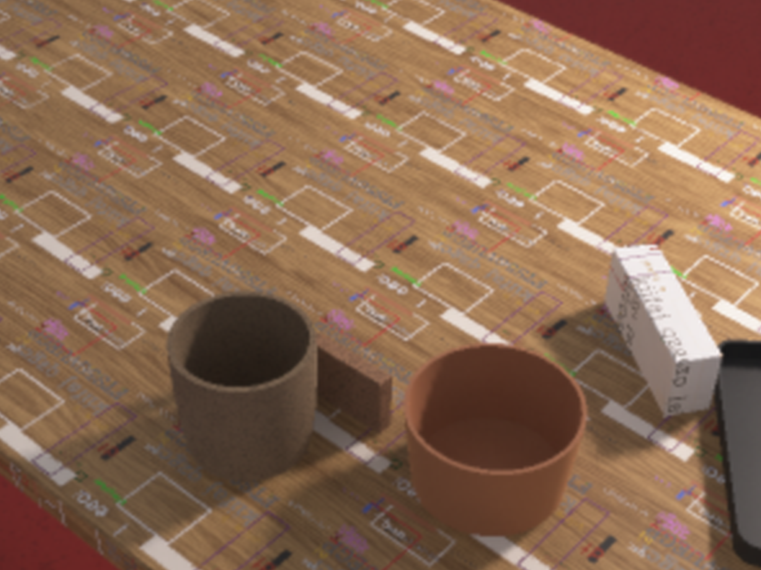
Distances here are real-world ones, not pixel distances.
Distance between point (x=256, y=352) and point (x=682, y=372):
0.303m
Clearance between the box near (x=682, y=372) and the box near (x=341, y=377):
0.197m
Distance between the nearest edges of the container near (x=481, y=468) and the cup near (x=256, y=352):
0.062m
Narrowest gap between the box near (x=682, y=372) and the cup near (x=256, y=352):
0.248m
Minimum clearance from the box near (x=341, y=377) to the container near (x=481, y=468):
0.024m
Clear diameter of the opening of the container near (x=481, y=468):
0.116m
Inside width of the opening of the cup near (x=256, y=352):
0.090m
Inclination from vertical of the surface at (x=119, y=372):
90°
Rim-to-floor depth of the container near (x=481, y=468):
0.065m
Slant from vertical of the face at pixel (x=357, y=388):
1°
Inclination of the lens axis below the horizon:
41°
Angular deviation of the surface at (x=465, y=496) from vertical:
6°
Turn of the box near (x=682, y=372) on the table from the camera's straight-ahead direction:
13°
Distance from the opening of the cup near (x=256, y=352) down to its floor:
0.091m
